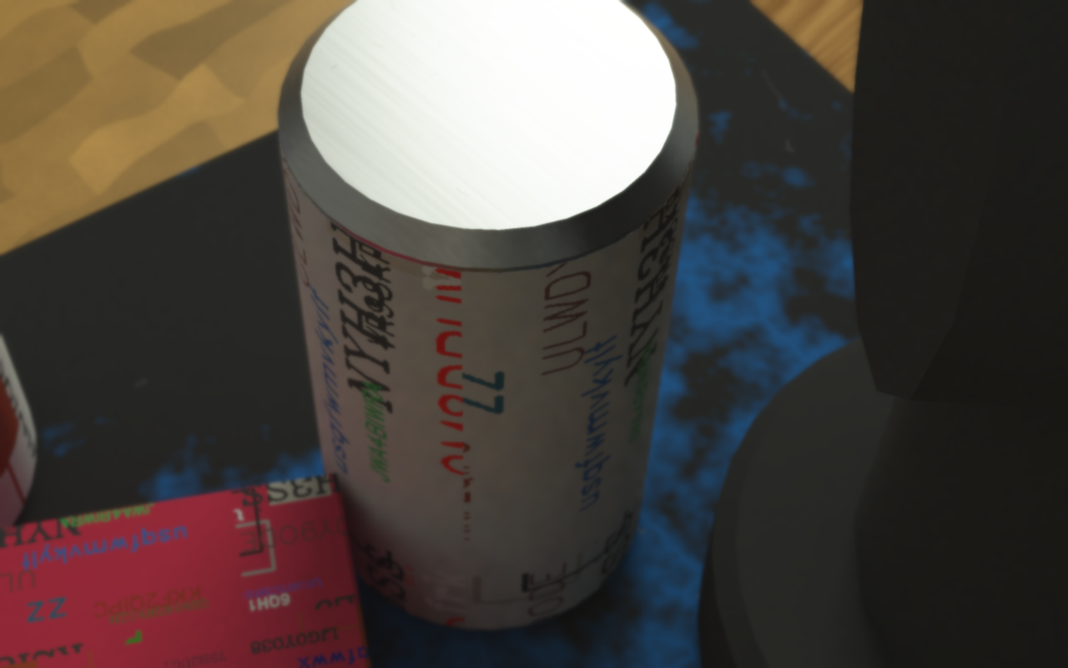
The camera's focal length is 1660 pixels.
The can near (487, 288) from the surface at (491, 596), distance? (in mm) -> 95
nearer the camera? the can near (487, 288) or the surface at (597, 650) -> can near (487, 288)
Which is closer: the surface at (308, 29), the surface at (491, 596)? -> surface at (491, 596)
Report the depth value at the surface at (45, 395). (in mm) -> 368
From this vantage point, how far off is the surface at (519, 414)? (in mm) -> 272
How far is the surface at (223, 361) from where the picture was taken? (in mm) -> 375
